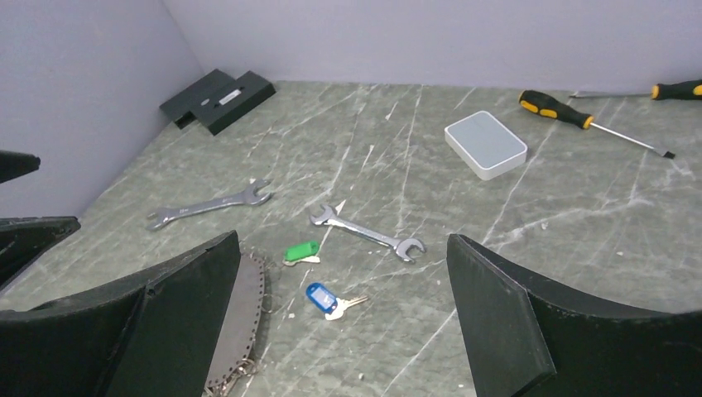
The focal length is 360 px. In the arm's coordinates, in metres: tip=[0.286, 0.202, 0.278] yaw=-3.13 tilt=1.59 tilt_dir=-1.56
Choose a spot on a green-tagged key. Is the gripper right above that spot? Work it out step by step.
Green-tagged key: at (303, 250)
Going straight down, the gripper lands at: (428, 392)
Error right in the image ≈ -0.144 m
Error up in the image ≈ 0.177 m
Image right, in the arm's axes = (cos(yaw), sin(yaw)) = (cos(-3.13), sin(-3.13)) = (-1.000, -0.012)
Image up, in the arm's axes = (-sin(yaw), cos(yaw)) = (0.012, -1.000)
Move = error right * image right + error up * image up = -0.144 * (-1.000, -0.012) + 0.177 * (0.012, -1.000) = (0.146, -0.175) m
Goal = tip + move = (0.286, 0.202) + (0.146, -0.175) = (0.432, 0.027) m
Distance to move = sqrt(0.146^2 + (-0.175)^2) = 0.228 m
Lined up (within 0.02 m)? 0.228 >= 0.02, so no
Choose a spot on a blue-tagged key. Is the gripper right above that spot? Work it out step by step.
Blue-tagged key: at (323, 298)
Going straight down, the gripper lands at: (428, 392)
Error right in the image ≈ -0.112 m
Error up in the image ≈ 0.105 m
Image right, in the arm's axes = (cos(yaw), sin(yaw)) = (cos(-3.13), sin(-3.13)) = (-1.000, -0.012)
Image up, in the arm's axes = (-sin(yaw), cos(yaw)) = (0.012, -1.000)
Move = error right * image right + error up * image up = -0.112 * (-1.000, -0.012) + 0.105 * (0.012, -1.000) = (0.113, -0.104) m
Goal = tip + move = (0.286, 0.202) + (0.113, -0.104) = (0.399, 0.098) m
Distance to move = sqrt(0.113^2 + (-0.104)^2) = 0.154 m
Lined up (within 0.02 m)? 0.154 >= 0.02, so no
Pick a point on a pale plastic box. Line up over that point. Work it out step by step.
Pale plastic box: at (491, 149)
Going straight down, the gripper lands at: (428, 392)
Error right in the image ≈ 0.121 m
Error up in the image ≈ 0.283 m
Image right, in the arm's axes = (cos(yaw), sin(yaw)) = (cos(-3.13), sin(-3.13)) = (-1.000, -0.012)
Image up, in the arm's axes = (-sin(yaw), cos(yaw)) = (0.012, -1.000)
Move = error right * image right + error up * image up = 0.121 * (-1.000, -0.012) + 0.283 * (0.012, -1.000) = (-0.118, -0.284) m
Goal = tip + move = (0.286, 0.202) + (-0.118, -0.284) = (0.168, -0.082) m
Distance to move = sqrt((-0.118)^2 + (-0.284)^2) = 0.308 m
Lined up already (within 0.02 m)? 0.308 >= 0.02, so no
